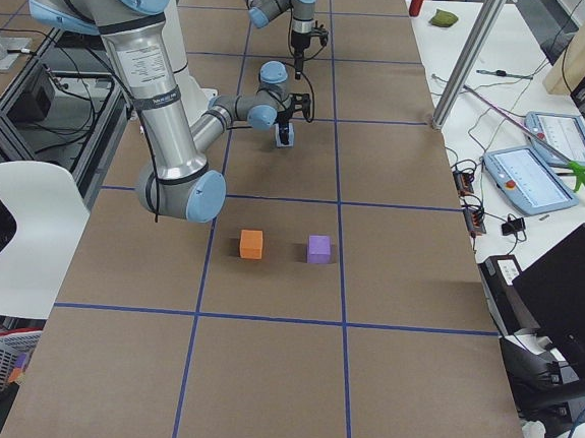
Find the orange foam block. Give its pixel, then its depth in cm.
(251, 242), 107.1 cm
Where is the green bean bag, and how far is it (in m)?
(442, 18), 2.037 m
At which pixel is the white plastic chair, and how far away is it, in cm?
(47, 202), 153.5 cm
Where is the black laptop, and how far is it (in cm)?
(558, 292), 87.4 cm
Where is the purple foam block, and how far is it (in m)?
(319, 245), 1.071 m
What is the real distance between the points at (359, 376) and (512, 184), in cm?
92.9
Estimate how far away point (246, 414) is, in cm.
88.2
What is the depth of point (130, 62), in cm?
64.8
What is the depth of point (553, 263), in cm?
86.6
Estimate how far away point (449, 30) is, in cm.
201.4
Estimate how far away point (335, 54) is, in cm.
171.6
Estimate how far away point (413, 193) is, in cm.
125.9
